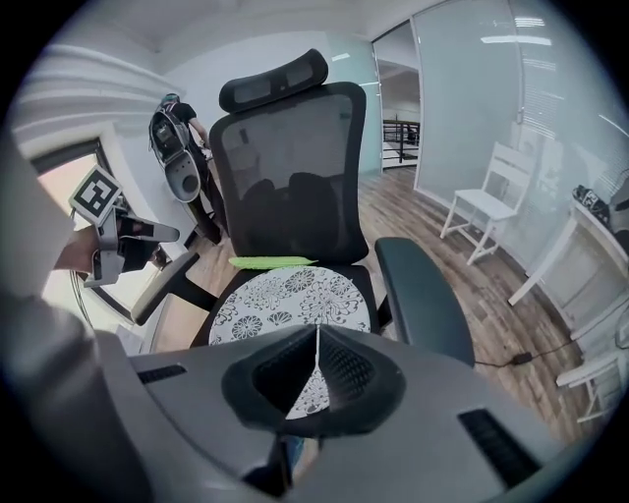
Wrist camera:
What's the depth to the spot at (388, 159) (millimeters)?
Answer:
I'd estimate 2582 mm.
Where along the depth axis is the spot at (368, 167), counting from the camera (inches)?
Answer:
Around 90.6 in.
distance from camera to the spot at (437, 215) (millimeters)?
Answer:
Depth: 1287 mm.
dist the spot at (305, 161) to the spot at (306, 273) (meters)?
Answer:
Roughly 0.330 m.
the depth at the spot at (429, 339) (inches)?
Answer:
About 4.5 in from the camera.
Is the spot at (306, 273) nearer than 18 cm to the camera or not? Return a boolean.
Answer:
false
